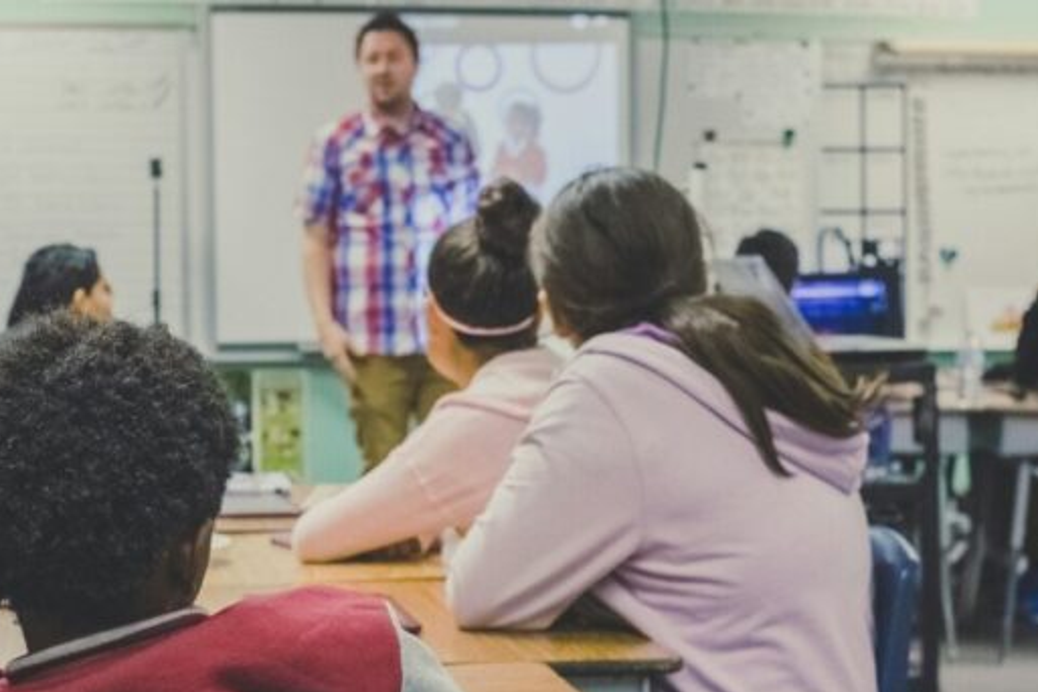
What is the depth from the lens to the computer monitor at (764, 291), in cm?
333.4
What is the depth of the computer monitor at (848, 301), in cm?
354.7
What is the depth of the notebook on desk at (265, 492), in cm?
295.7
